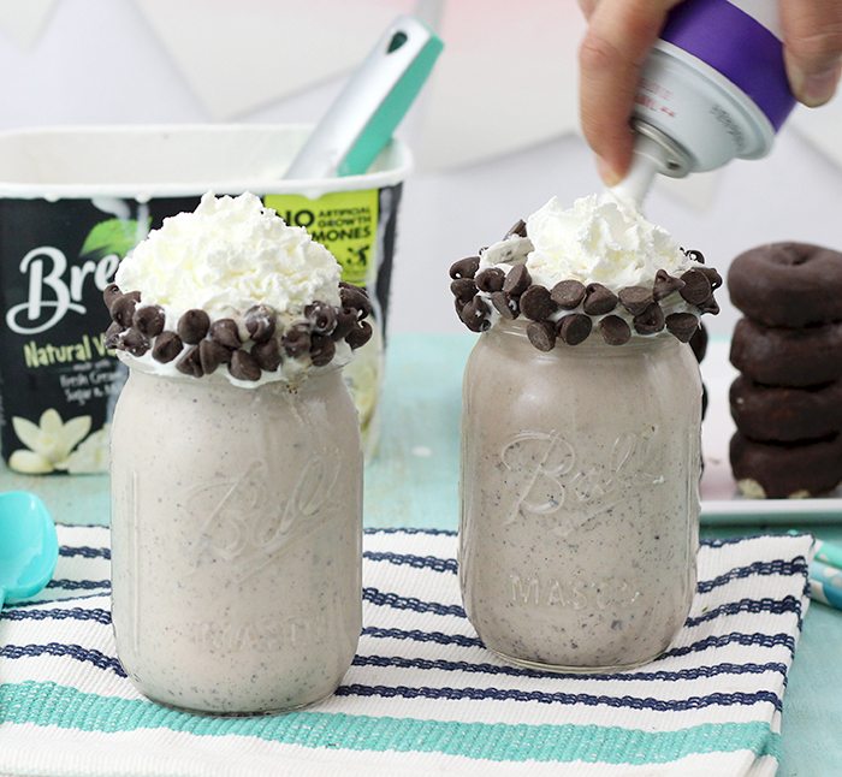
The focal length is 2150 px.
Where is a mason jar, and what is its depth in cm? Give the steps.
Position in the image: (579, 498)
Endpoints: (576, 669), (581, 344)
Span in the image = √((581 - 576)² + (669 - 344)²) = 325 px
Physical span ≈ 11.5 cm
Depth = focal length · physical span / span in the image = 2150 · 11.5 / 325 = 76.1 cm
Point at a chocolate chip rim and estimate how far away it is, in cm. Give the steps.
Position in the image: (582, 303)
Endpoints: (455, 298), (717, 306)
Span in the image = √((717 - 455)² + (306 - 298)²) = 262 px
Physical span ≈ 9.0 cm
Depth = focal length · physical span / span in the image = 2150 · 9.0 / 262 = 73.9 cm
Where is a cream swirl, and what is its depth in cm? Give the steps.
Position in the image: (231, 262)
Endpoints: (123, 260), (339, 267)
Span in the image = √((339 - 123)² + (267 - 260)²) = 216 px
Physical span ≈ 7.1 cm
Depth = focal length · physical span / span in the image = 2150 · 7.1 / 216 = 70.7 cm
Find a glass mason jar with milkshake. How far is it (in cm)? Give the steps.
Position in the image: (236, 464)
Endpoints: (229, 197), (239, 710)
Span in the image = √((239 - 229)² + (710 - 197)²) = 513 px
Physical span ≈ 17.0 cm
Depth = focal length · physical span / span in the image = 2150 · 17.0 / 513 = 71.2 cm
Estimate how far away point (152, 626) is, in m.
0.728
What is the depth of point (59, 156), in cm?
109.8
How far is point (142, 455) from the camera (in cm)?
71.6
